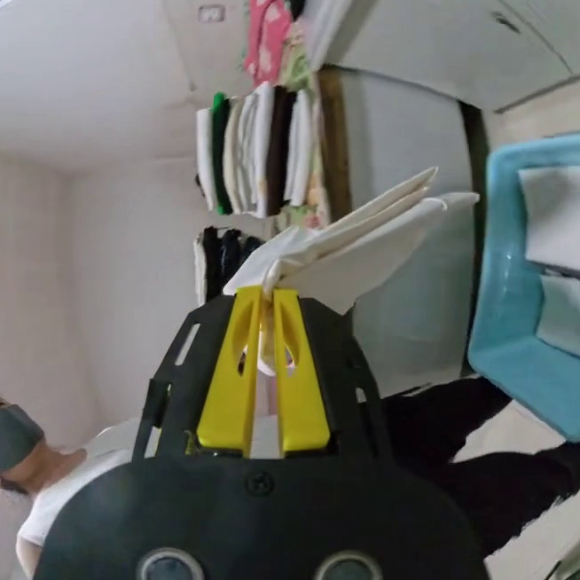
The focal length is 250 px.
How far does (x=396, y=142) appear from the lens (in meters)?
0.523

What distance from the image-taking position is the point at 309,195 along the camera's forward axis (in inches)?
21.28

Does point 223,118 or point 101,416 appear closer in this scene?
point 223,118

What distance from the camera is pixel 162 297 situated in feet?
7.125

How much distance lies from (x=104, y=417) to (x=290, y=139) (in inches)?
139.82

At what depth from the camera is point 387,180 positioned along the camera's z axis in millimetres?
535

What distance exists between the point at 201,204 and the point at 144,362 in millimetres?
1711

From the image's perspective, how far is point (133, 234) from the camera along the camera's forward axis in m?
2.012

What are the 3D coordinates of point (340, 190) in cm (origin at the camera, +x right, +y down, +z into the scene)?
(11.1, -21.1, 50.5)

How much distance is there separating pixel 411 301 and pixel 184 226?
2.022m

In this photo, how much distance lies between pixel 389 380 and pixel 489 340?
290 millimetres

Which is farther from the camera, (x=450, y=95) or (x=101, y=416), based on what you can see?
(x=101, y=416)

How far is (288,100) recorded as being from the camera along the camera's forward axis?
0.471 m

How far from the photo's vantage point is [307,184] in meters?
0.532

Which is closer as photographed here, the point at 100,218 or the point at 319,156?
the point at 319,156

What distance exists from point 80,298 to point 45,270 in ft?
1.611

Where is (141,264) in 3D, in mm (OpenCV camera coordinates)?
(-1387, -238, 2081)

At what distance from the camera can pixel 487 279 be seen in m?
0.476

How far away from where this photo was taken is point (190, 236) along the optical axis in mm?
2093

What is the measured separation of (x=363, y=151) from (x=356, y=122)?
0.072 metres

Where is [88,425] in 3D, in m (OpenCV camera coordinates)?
(-2.387, 1.647, 2.129)
